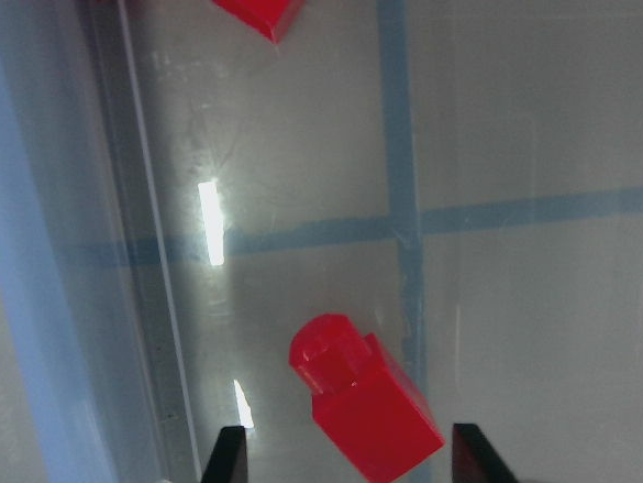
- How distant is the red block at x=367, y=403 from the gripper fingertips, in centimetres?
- 1.9 cm
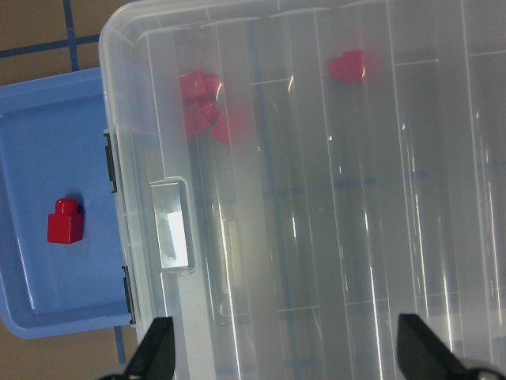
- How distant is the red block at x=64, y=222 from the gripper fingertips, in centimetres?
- 40.7 cm
